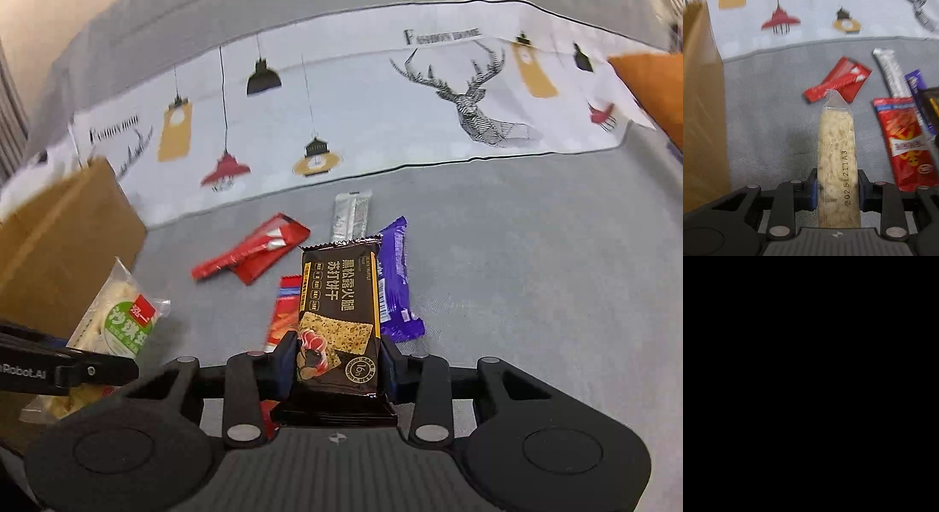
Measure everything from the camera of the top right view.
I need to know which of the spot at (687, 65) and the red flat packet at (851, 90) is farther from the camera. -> The red flat packet at (851, 90).
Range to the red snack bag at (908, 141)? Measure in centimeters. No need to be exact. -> Around 24 centimeters.
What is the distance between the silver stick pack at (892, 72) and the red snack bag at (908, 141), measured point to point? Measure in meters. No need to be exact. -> Around 0.13 meters.
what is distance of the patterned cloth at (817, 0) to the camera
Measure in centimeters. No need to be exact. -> Around 36 centimeters.
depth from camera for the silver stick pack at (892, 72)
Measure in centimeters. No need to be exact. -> Around 31 centimeters.
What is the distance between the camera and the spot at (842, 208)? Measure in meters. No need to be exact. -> Around 0.11 meters.
